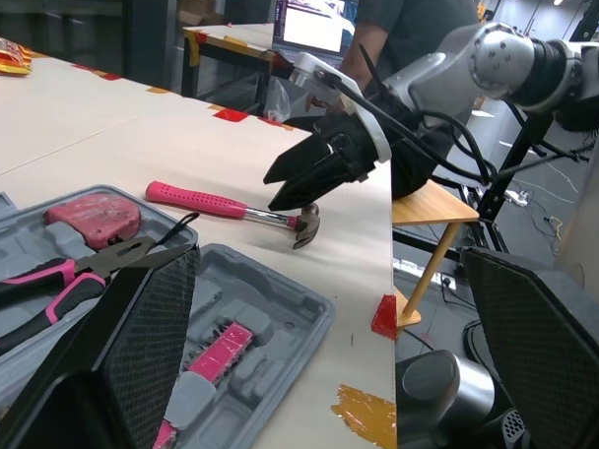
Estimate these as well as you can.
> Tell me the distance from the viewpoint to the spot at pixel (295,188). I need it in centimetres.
approximately 34.0cm
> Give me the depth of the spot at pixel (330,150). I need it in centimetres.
approximately 32.8cm
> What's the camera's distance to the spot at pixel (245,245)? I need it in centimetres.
approximately 35.5cm
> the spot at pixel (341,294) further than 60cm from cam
no
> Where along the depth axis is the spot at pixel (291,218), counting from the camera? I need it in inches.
approximately 16.1in
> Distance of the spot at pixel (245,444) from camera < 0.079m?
no
